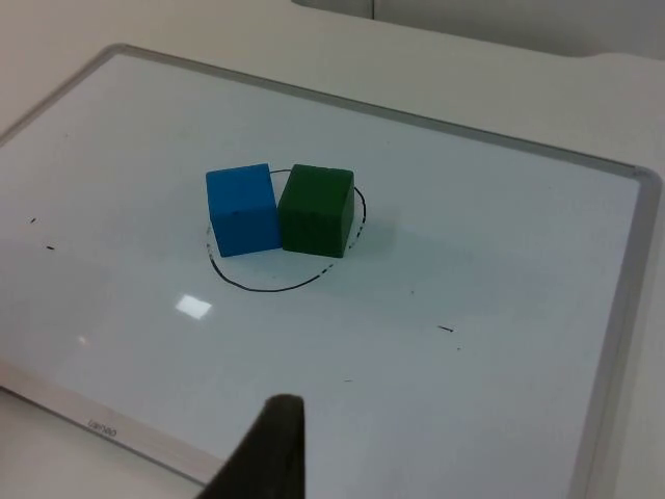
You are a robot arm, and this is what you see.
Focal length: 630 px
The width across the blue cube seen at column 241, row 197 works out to 5 cm.
